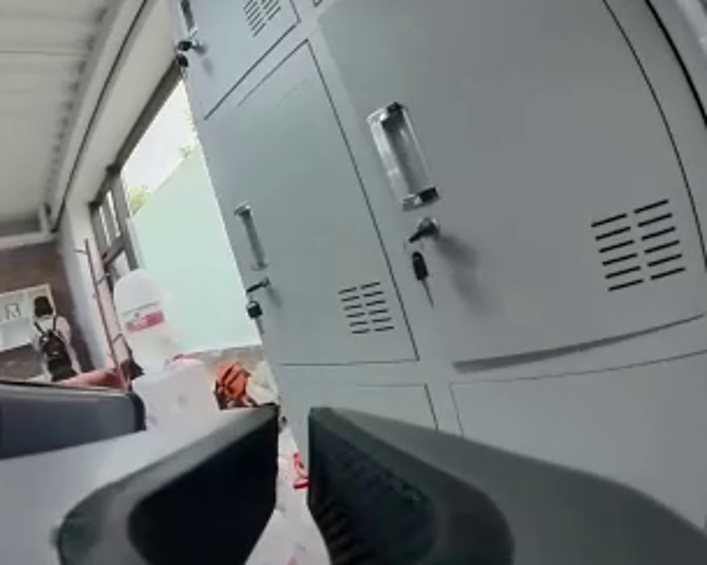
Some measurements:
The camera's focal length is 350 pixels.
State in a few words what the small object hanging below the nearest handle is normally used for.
Locking and unlocking the door
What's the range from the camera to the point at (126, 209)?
approximately 296.7 cm
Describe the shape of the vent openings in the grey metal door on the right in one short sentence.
They are thin, straight, elongated slots.
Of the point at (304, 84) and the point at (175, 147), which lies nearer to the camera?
the point at (304, 84)
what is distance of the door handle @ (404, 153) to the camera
approximately 34.8 cm
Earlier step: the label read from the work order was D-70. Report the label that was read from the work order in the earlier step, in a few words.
D-70
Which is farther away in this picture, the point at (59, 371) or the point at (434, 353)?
the point at (59, 371)
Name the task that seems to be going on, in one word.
Opening
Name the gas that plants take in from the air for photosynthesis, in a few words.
Carbon dioxide
